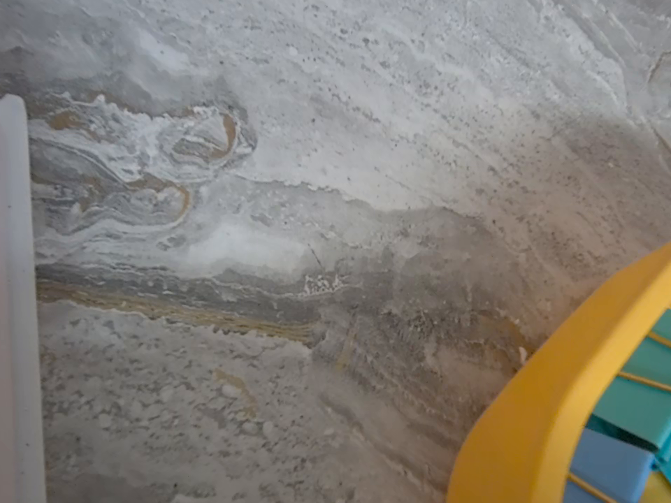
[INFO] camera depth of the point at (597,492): 11.5cm.
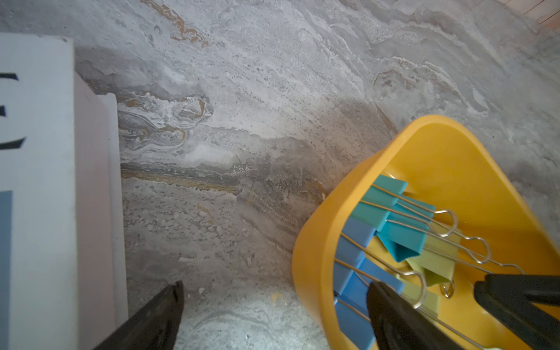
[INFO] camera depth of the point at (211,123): 14.5cm.
